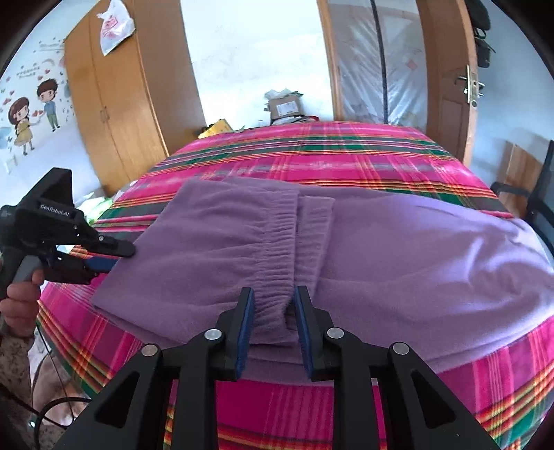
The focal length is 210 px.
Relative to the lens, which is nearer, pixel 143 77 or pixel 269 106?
pixel 143 77

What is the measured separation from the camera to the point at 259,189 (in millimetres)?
232

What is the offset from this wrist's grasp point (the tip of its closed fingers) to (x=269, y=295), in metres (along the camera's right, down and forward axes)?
(-0.005, 0.000, 0.000)

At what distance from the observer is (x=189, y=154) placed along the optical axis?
52.5 cm

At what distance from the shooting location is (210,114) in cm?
138.5

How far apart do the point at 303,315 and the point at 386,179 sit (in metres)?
0.251

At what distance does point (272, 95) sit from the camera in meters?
1.169

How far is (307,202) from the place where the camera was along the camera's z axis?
0.658 ft

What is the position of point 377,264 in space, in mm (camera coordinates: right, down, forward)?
(76, 20, 147)

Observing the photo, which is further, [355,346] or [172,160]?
[172,160]

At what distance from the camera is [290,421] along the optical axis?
8.7cm

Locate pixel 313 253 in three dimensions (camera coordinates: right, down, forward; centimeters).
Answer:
(2.8, 1.2, 15.5)

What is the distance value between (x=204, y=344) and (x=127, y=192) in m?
0.498

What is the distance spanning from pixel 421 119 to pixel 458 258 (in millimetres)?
1898

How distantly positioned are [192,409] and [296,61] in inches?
61.95

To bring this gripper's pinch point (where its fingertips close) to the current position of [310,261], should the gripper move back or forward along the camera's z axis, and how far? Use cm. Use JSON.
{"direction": "forward", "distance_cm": 2.1}

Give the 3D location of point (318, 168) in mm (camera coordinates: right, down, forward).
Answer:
(65, -107, 314)

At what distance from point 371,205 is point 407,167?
0.561 feet

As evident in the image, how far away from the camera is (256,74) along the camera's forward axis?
1.142 meters

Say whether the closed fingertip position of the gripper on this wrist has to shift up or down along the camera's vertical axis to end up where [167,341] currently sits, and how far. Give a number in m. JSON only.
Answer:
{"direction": "down", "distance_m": 0.039}

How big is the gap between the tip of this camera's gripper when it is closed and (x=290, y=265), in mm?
25

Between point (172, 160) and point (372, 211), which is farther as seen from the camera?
point (172, 160)

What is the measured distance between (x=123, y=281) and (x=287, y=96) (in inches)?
54.30

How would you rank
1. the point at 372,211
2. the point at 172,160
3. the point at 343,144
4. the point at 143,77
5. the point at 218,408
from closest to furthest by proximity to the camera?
the point at 218,408 → the point at 372,211 → the point at 343,144 → the point at 172,160 → the point at 143,77

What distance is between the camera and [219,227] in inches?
7.65

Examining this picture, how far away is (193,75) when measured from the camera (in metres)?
1.148

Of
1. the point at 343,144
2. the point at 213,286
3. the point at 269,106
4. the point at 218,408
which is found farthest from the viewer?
the point at 269,106
